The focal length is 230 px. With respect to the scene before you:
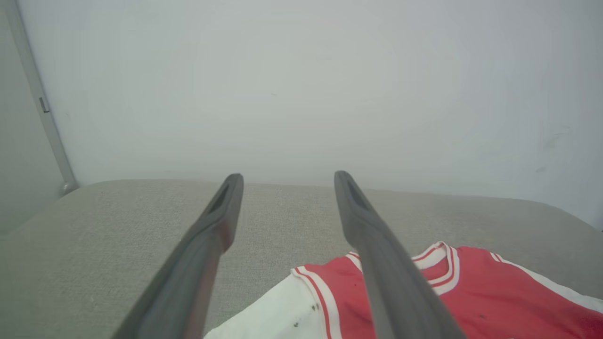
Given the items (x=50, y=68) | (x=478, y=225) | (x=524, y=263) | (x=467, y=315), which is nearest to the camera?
(x=467, y=315)

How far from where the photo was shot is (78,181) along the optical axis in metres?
0.627

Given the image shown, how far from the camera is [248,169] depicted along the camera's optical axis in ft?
2.074

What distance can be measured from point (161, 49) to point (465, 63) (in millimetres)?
718

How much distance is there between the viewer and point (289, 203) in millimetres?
416

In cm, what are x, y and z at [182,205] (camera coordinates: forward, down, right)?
(38.1, 7.3, -19.5)

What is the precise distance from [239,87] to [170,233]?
14.25 inches

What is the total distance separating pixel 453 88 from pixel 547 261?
1.376ft

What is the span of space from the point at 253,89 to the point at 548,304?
0.595m

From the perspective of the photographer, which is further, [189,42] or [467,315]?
[189,42]

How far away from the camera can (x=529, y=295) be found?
24.1cm

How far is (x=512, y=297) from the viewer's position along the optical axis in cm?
24.4

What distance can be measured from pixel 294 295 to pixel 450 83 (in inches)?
23.98

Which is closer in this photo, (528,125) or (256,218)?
(256,218)

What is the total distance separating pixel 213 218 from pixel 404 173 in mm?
677

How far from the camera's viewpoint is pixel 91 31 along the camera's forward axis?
478mm

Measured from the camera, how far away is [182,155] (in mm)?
608

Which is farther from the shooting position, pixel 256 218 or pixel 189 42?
pixel 189 42

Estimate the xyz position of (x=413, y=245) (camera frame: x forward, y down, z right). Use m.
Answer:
(0.339, 0.125, 0.170)

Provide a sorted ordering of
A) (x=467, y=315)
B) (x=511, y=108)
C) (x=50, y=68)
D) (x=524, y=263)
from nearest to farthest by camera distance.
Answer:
(x=467, y=315)
(x=524, y=263)
(x=50, y=68)
(x=511, y=108)

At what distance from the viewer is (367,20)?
1.658 feet

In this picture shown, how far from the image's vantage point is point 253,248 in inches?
12.03

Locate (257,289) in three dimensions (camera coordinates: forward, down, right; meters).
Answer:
(0.253, 0.142, -0.046)
